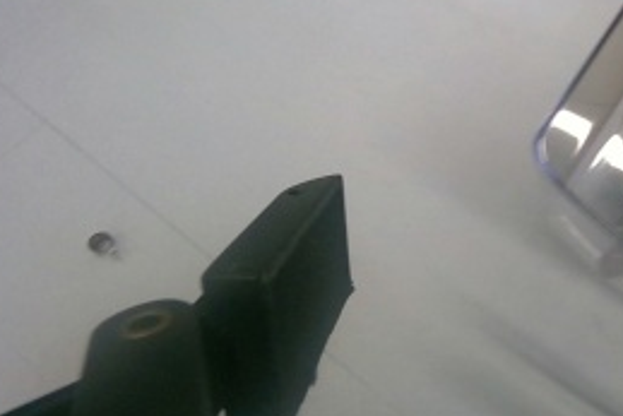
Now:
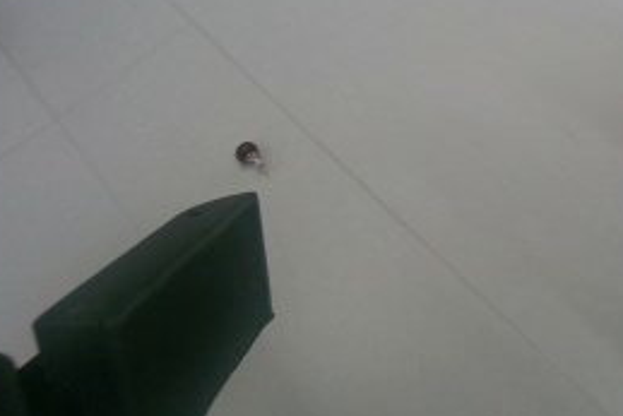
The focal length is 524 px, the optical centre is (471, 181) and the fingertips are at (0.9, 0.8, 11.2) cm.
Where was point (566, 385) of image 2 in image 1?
[389, 411]
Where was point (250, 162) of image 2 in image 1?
[104, 250]
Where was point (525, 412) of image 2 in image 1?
out of view
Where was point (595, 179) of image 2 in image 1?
[412, 224]
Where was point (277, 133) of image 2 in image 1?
[130, 219]
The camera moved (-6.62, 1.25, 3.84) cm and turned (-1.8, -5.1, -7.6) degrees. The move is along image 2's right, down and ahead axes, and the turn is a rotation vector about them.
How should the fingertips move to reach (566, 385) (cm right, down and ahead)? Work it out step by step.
Same point in image 1: (389, 411)
Lens distortion: small
With the camera's turn undone = (389, 411) rotated by (1.8, 5.1, 7.6) degrees = (409, 380)
Parallax in x = 409 - 566 = -157 px
Pixels from centre = 409 - 471 = -62 px
Depth = (focal length · move right - pixels from centre · move ahead) / parallax = (524 · (-6.62) - (-62) · 3.84) / (-157) = (-3468.88 - (-238.08)) / (-157) = -3230.8 / (-157) = 20.6 cm
Right of the camera = (x - centre x) · depth / focal length = (566 - 471) · 20.6 / 524 = 3.7 cm
Down from the camera = (y - centre y) · depth / focal length = (385 - 181) · 20.6 / 524 = 8.0 cm
Offset = (right, down, depth) - fingertips = (3.7, 8.0, 20.6) - (0.9, 0.8, 11.2) = (2.8, 7.2, 9.4) cm
Would closing now pinch that exact spot? no
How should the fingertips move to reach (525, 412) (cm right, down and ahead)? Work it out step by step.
Same point in image 1: out of view, so can't triangulate
Depth by eye ≈ 20.1 cm
Right of the camera = (x - centre x) · depth / focal length = (525 - 471) · 20.1 / 524 = 2.1 cm
Down from the camera = (y - centre y) · depth / focal length = (412 - 181) · 20.1 / 524 = 8.9 cm
Offset = (right, down, depth) - fingertips = (2.1, 8.9, 20.1) - (0.9, 0.8, 11.2) = (1.2, 8.1, 8.9) cm
Would closing now pinch that exact spot? no
